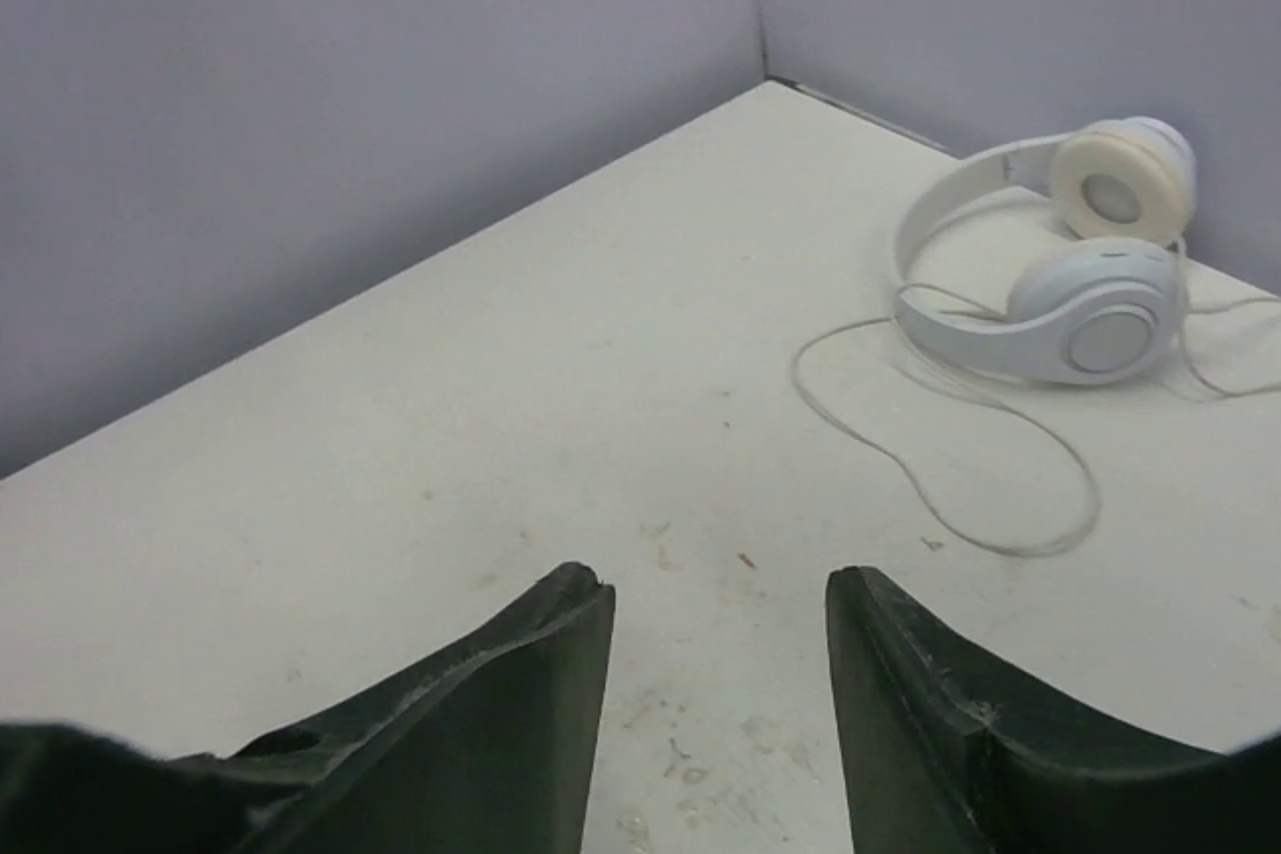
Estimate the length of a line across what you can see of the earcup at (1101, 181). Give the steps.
True size: about 8.6 cm
Opposite edges: (1048, 181), (1194, 181)
Size in the image = 1194 - 1048 = 146 px
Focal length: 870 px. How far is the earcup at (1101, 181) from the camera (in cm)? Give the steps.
Distance = focal length * true size / size in the image = 870 * 8.6 / 146 = 51.2 cm
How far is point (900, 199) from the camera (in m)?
0.632
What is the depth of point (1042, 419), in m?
0.476
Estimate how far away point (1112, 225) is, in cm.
54.7
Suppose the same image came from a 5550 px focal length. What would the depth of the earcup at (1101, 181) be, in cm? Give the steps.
Distance = focal length * true size / size in the image = 5550 * 8.6 / 146 = 326.9 cm
